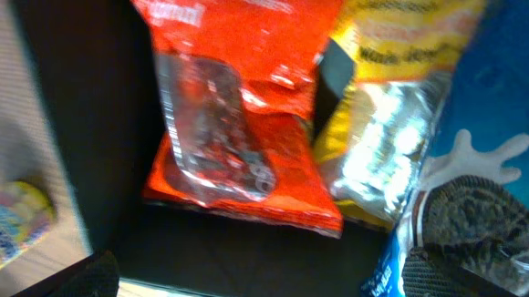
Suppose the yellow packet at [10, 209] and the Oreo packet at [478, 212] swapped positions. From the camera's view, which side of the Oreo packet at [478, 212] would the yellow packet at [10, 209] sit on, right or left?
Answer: Right
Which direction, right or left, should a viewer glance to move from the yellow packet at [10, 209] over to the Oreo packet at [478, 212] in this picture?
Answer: Right
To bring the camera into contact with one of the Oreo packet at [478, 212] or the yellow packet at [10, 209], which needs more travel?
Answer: The yellow packet
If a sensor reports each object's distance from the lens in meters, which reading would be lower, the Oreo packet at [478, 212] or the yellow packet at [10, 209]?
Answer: The Oreo packet
